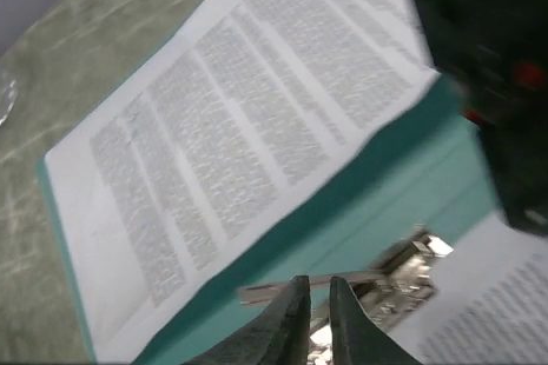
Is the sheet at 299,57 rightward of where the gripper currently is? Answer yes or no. no
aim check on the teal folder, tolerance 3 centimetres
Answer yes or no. no
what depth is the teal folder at around 22.8 centimetres
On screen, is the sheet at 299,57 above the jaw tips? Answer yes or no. yes
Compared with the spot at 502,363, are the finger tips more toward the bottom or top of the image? top
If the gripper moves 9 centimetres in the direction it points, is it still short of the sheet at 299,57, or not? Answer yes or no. yes
